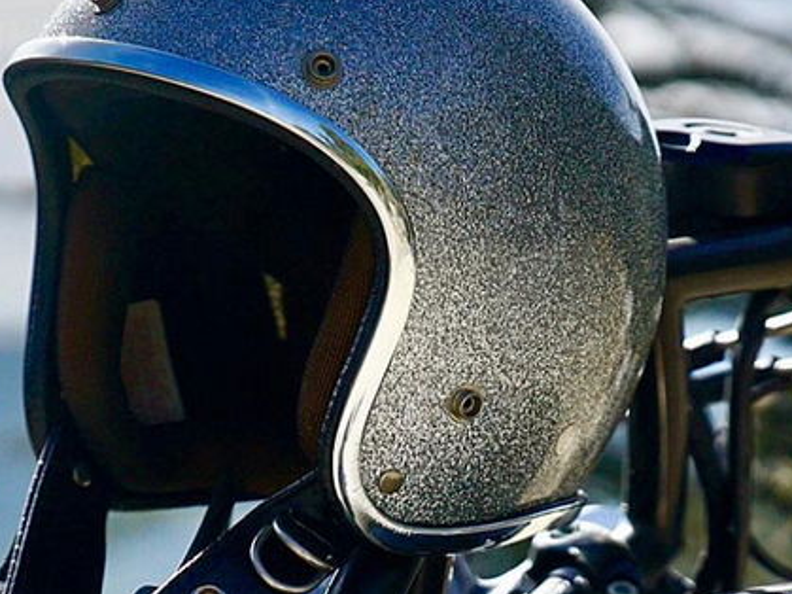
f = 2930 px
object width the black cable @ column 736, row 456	0.01 meters
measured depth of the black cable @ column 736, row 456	1.24 meters
